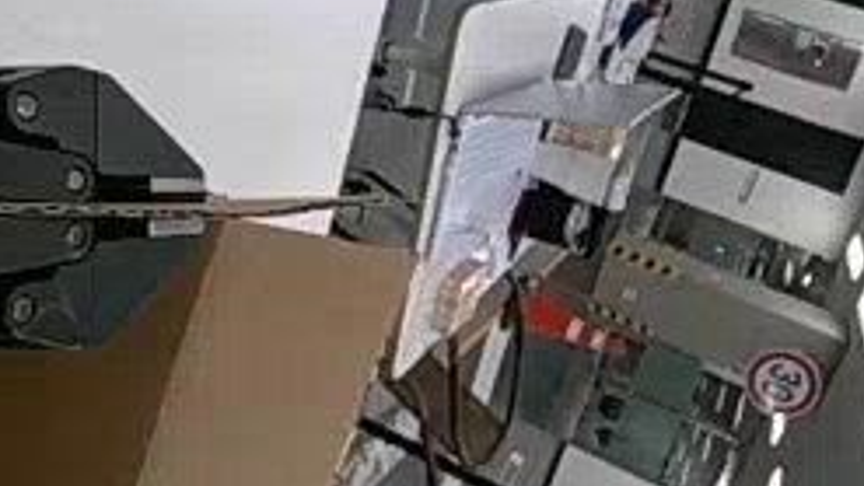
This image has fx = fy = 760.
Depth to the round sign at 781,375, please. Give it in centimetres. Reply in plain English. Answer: In this image, the depth of the round sign at 781,375 is roughly 476.4 cm.
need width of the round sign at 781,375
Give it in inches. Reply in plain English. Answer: The span of the round sign at 781,375 from edge to edge is 16.5 in.
